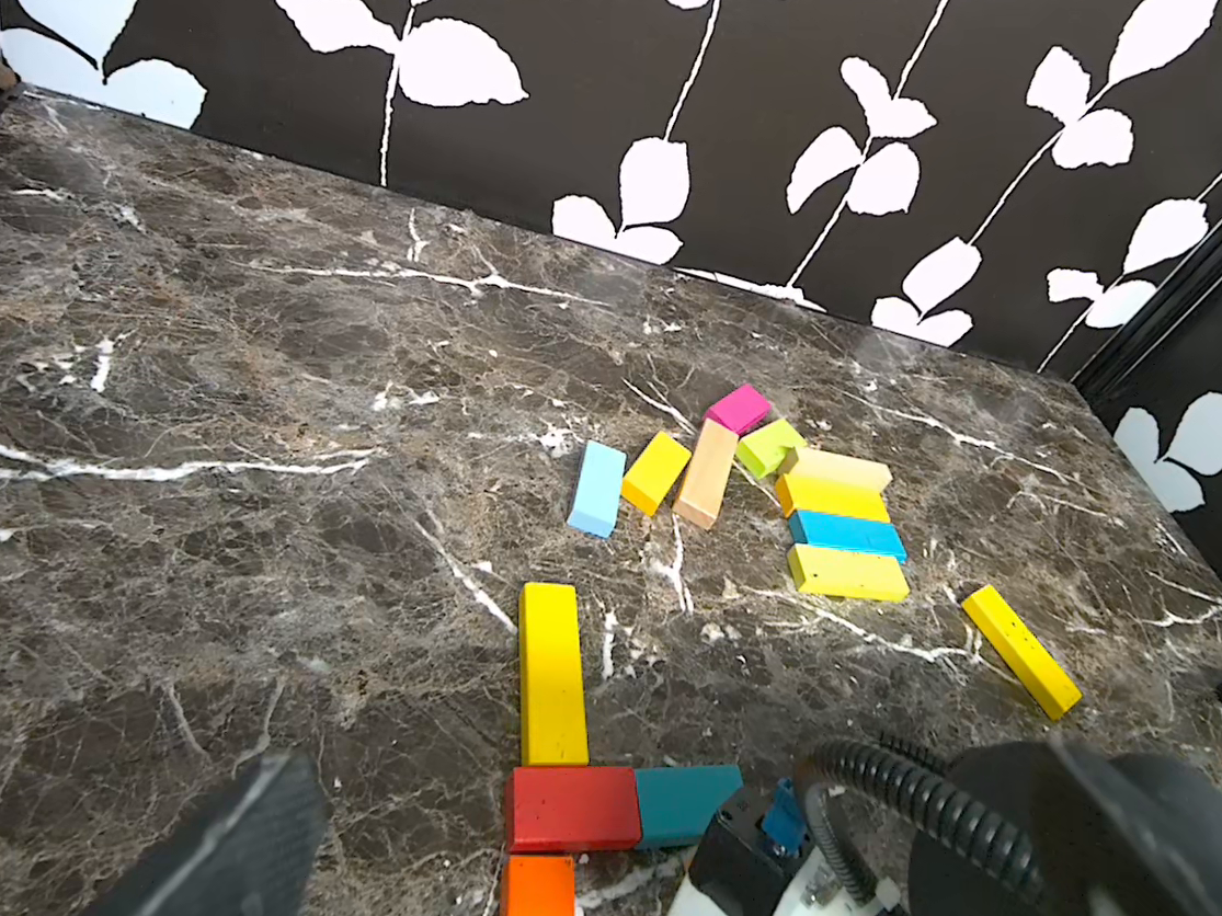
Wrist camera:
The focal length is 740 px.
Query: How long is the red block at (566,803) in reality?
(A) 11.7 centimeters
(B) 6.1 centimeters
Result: B
